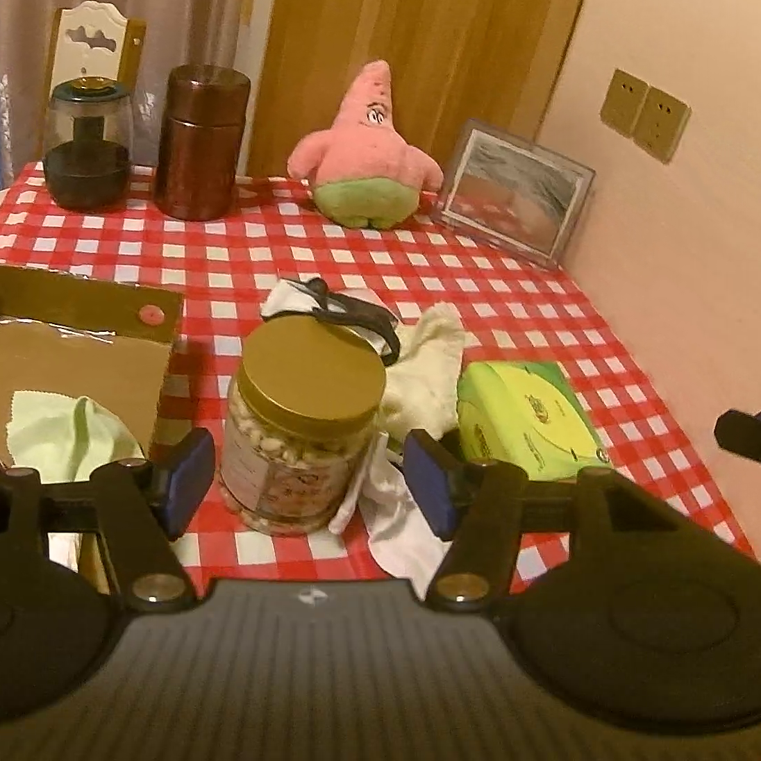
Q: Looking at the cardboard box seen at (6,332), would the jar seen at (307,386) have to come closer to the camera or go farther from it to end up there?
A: farther
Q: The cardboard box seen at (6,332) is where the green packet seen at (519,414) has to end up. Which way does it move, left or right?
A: left
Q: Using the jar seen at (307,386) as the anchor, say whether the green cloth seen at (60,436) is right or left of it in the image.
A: left
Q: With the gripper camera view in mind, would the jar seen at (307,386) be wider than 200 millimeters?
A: no
